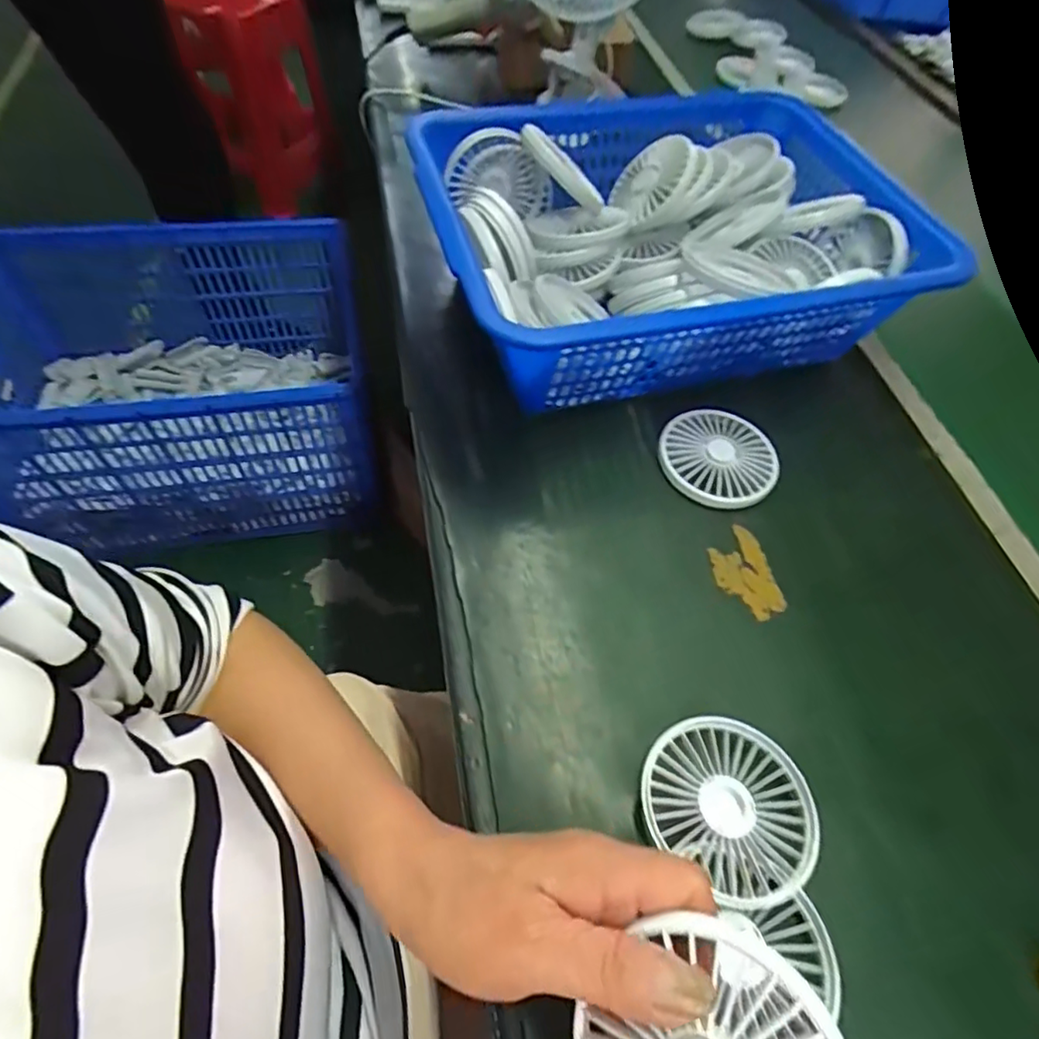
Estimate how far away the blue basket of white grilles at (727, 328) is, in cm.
51.0
